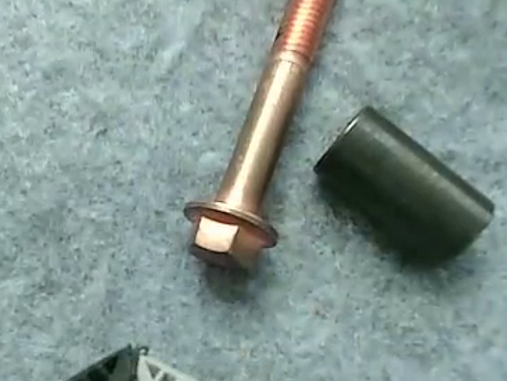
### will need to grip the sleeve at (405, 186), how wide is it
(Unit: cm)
~1.9 cm

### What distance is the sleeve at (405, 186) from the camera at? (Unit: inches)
~5.0 in

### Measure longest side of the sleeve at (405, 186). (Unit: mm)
~34 mm

